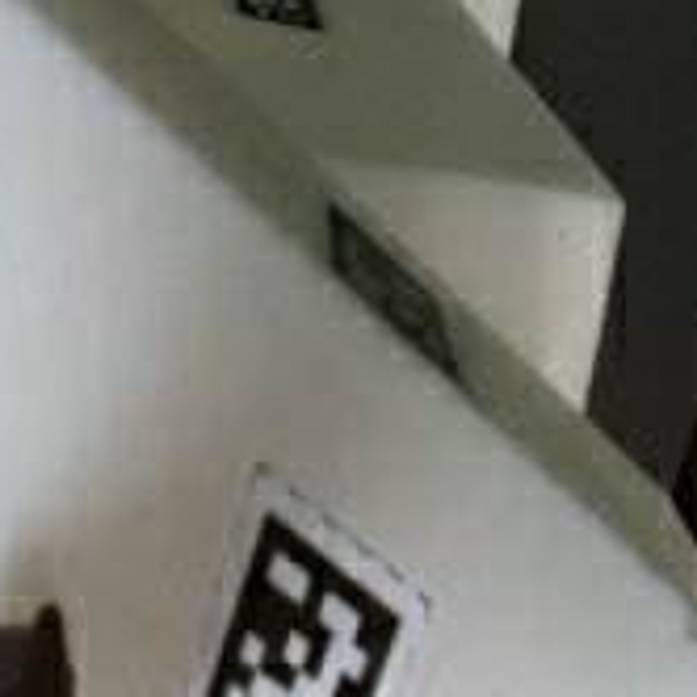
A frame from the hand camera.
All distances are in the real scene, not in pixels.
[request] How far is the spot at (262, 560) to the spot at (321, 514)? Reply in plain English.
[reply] My estimate is 0.008 m.
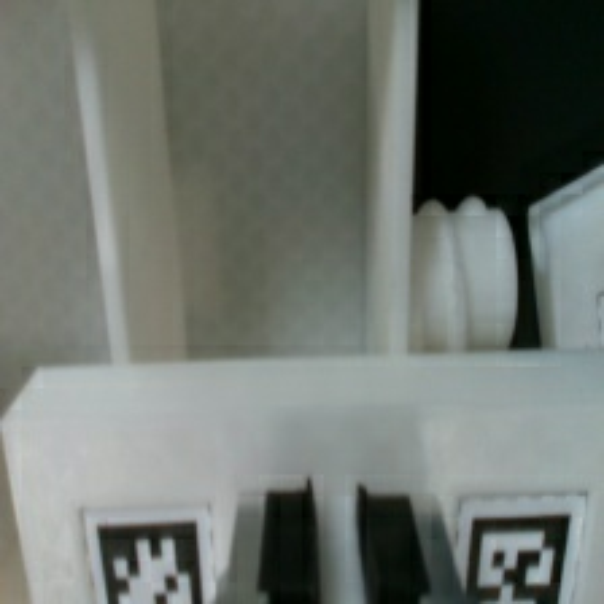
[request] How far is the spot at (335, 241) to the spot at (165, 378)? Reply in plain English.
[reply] My estimate is 0.068 m.
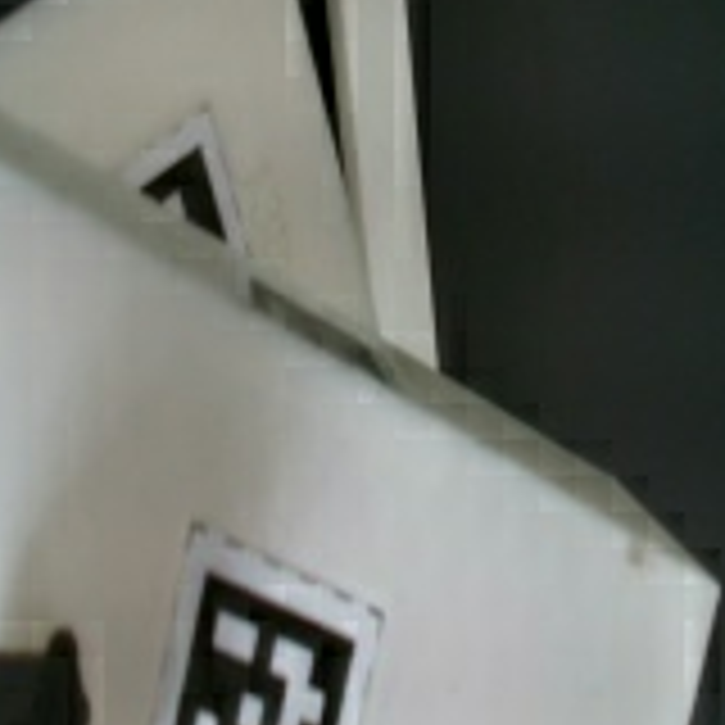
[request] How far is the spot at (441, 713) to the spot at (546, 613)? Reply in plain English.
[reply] My estimate is 0.017 m.
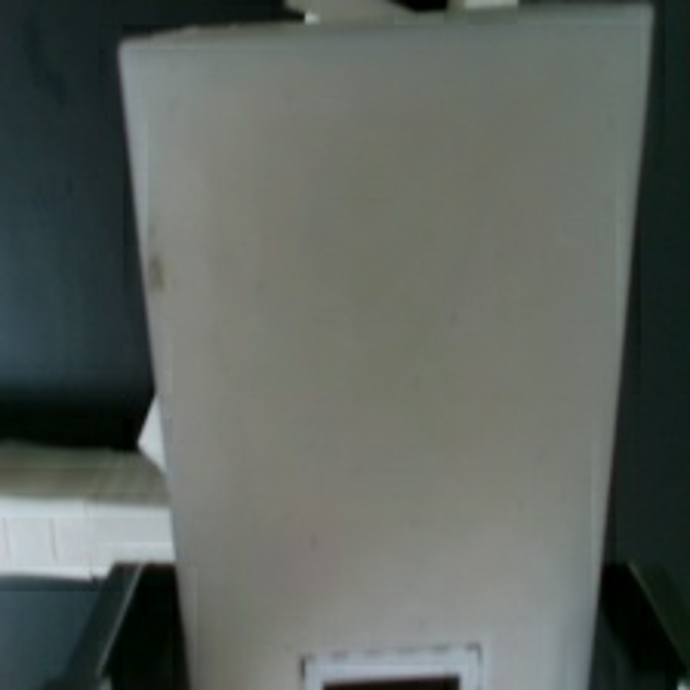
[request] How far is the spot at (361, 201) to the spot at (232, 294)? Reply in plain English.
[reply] My estimate is 0.018 m.
